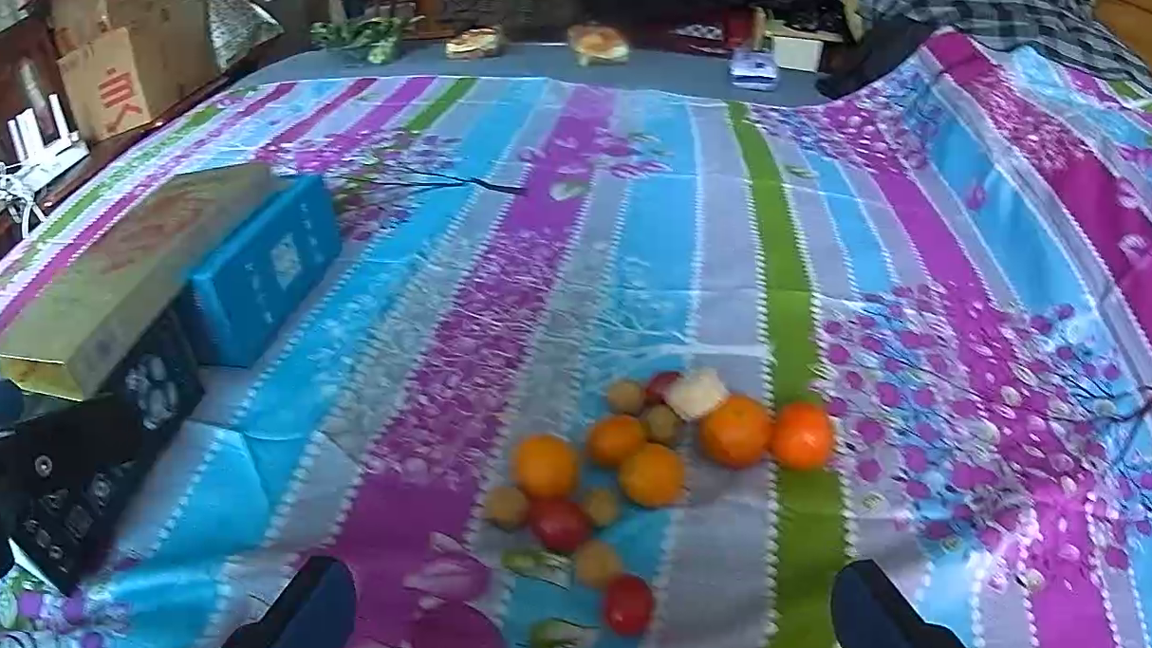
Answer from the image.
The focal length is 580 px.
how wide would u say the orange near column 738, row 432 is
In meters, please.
0.044 m
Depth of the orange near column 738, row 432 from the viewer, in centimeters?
33.3 cm
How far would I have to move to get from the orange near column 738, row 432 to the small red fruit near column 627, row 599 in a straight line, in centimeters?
12.2 cm
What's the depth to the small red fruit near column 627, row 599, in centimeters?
26.4 cm
